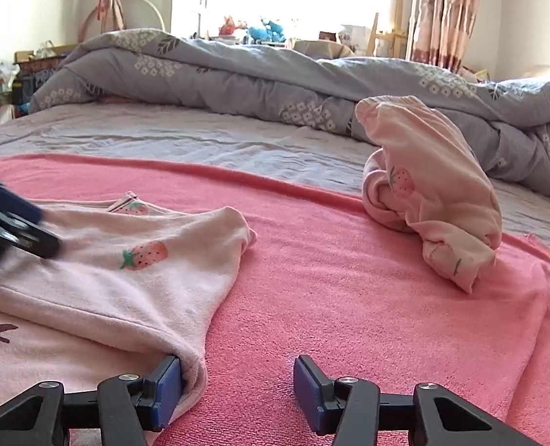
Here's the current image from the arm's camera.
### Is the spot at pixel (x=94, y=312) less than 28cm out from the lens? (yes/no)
yes

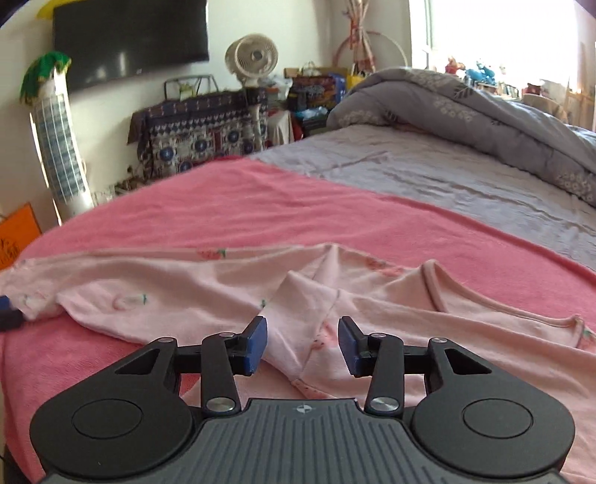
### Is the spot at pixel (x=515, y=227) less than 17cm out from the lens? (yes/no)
no

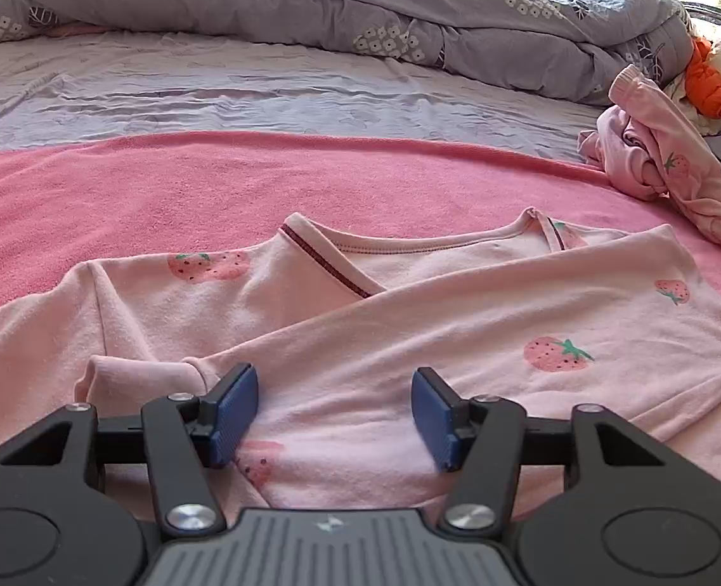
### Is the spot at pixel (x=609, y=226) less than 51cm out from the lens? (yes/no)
yes

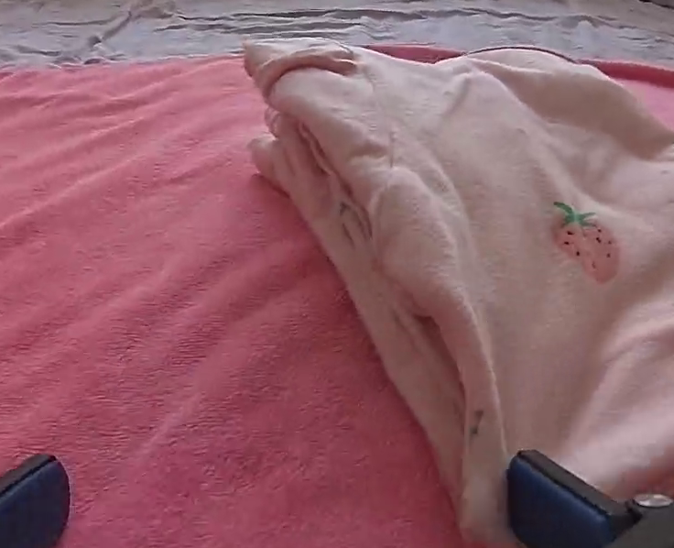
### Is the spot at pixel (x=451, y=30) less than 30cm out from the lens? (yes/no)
no

